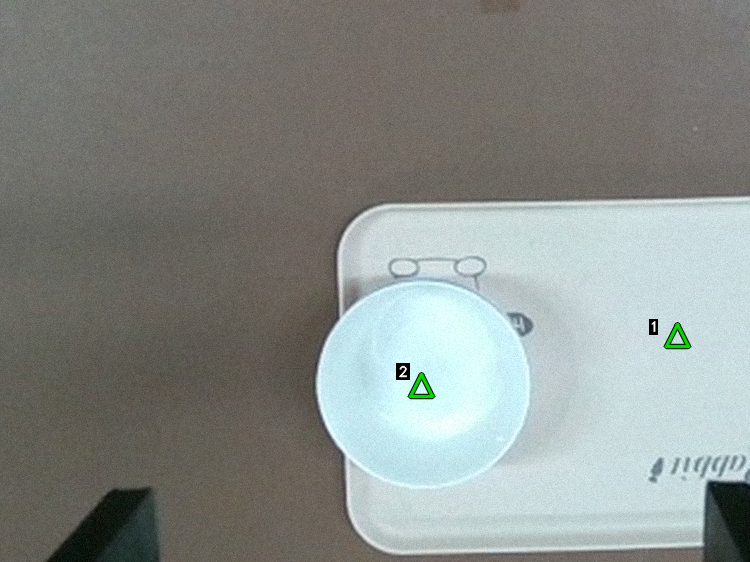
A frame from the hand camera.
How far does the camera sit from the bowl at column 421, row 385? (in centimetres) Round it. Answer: Around 56 centimeters.
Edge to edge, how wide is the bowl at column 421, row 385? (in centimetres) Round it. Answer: About 12 centimeters across.
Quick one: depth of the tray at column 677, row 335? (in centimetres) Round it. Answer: Maybe 57 centimeters.
